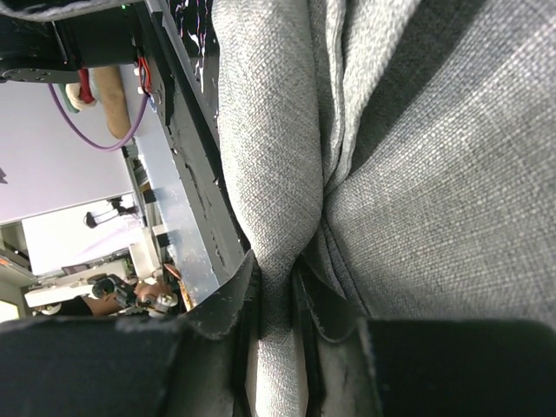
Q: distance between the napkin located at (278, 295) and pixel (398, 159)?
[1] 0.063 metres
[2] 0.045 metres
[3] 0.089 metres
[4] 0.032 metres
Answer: 1
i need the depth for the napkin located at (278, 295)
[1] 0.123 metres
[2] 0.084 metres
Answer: 1
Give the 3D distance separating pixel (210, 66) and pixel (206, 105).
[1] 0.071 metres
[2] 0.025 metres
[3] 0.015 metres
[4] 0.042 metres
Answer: 4
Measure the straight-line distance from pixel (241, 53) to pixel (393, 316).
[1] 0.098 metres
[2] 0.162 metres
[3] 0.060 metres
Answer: 1
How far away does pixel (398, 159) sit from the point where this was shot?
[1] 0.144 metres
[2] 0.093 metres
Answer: 2
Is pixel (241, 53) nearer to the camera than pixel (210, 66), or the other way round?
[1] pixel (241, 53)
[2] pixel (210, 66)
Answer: 1
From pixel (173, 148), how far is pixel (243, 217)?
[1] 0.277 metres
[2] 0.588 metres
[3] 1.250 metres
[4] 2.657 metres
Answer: 1
